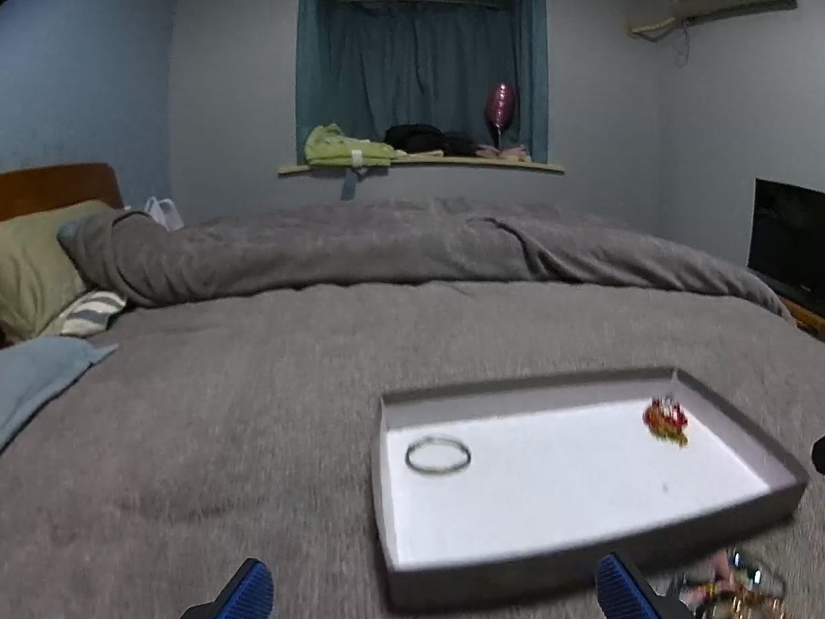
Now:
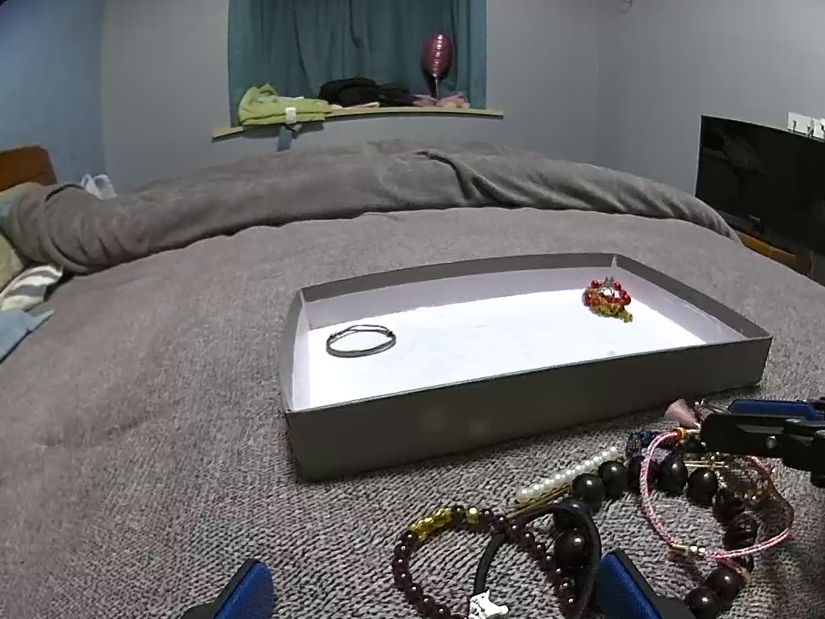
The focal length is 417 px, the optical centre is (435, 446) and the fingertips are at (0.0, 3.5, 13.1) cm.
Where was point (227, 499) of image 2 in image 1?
out of view
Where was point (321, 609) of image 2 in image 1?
out of view
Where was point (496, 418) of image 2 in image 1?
[562, 573]
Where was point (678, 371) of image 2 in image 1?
[724, 525]
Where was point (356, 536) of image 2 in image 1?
out of view
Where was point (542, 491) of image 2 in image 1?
out of view
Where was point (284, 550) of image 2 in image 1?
out of view
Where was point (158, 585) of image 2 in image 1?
out of view
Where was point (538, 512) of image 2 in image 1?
out of view
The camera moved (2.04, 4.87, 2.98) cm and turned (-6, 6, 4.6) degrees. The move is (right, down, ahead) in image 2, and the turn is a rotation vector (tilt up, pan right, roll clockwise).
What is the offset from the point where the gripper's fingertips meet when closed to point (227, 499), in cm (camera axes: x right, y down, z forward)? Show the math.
Match in image 1: out of view, so can't triangulate
Estimated depth ≈ 15.3 cm
Right of the camera ≈ -8.5 cm
Down from the camera ≈ 2.2 cm
Offset = (right, down, depth) - fingertips = (-8.5, 2.2, 15.3) - (0.0, 3.5, 13.1) = (-8.5, -1.3, 2.2) cm
Between the fingers? no
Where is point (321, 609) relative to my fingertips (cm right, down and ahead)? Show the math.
Match in image 1: out of view, so can't triangulate
Estimated depth ≈ 11.5 cm
Right of the camera ≈ -3.4 cm
Down from the camera ≈ 4.9 cm
Offset = (right, down, depth) - fingertips = (-3.4, 4.9, 11.5) - (0.0, 3.5, 13.1) = (-3.4, 1.4, -1.6) cm
Between the fingers? maybe
